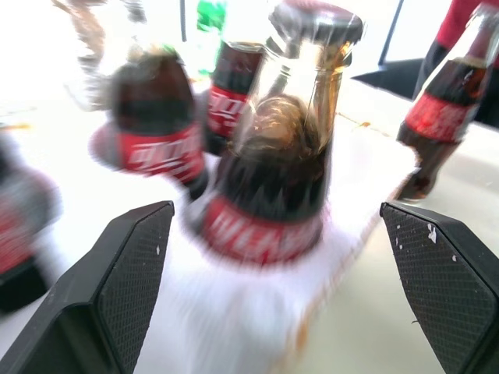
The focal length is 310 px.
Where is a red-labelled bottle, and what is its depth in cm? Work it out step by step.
Pixel: (440, 114)
Edges: (422, 88), (473, 117)
Size in the image = sqrt((473 - 422)**2 + (117 - 88)**2) = 59 px
Real size ~ 5.2 cm
Depth = focal length * real size / size in the image = 310 * 5.2 / 59 = 27.3 cm
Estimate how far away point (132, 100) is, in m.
0.169
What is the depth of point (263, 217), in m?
0.139
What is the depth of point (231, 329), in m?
0.119
